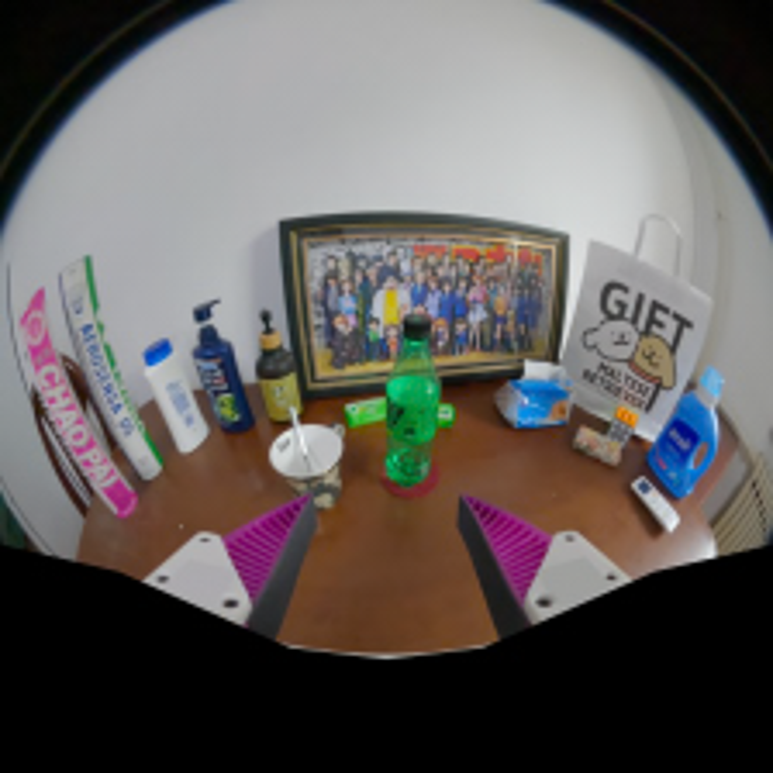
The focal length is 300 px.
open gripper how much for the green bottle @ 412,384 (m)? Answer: I'd say 0.054 metres.
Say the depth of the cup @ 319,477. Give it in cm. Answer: About 33.9 centimetres.
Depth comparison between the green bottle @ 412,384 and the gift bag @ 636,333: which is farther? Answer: The gift bag is further away.
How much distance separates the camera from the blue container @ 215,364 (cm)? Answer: That's 43.1 centimetres.
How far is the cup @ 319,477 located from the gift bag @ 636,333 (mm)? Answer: Approximately 607 millimetres.
